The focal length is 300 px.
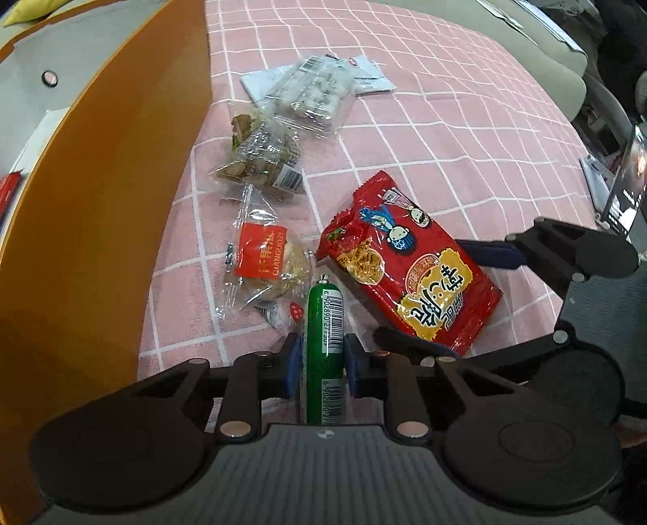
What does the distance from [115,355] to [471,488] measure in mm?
151

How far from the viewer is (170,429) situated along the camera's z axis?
0.06 meters

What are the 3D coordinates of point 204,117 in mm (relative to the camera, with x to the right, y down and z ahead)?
(-96, -122, 206)

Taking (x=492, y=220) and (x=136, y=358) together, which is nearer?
(x=136, y=358)

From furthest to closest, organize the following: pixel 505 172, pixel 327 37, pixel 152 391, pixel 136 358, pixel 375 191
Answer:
pixel 327 37 → pixel 505 172 → pixel 375 191 → pixel 136 358 → pixel 152 391

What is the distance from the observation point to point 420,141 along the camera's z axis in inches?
9.34

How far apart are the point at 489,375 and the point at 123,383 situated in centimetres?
16.6

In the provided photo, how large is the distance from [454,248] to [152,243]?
0.597 ft

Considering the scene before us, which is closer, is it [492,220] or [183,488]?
[183,488]

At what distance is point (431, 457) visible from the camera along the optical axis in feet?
0.17

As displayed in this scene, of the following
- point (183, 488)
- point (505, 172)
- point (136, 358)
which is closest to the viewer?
point (183, 488)

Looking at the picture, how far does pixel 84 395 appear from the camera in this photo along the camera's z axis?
87 mm

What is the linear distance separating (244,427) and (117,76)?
13.3 cm

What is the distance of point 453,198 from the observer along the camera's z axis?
22.2 centimetres

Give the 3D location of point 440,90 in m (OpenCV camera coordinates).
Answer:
(0.127, -0.197, 0.272)

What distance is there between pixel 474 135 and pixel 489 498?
30.9 centimetres

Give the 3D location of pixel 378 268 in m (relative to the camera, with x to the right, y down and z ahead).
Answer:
(0.029, -0.001, 0.162)

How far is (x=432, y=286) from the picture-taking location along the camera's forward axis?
16.3 cm

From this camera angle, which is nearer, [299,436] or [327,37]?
[299,436]

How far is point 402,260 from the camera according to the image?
0.16 m

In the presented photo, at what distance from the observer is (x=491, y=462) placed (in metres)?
0.04

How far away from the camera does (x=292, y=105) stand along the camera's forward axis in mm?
191

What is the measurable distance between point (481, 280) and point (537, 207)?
15.3 cm
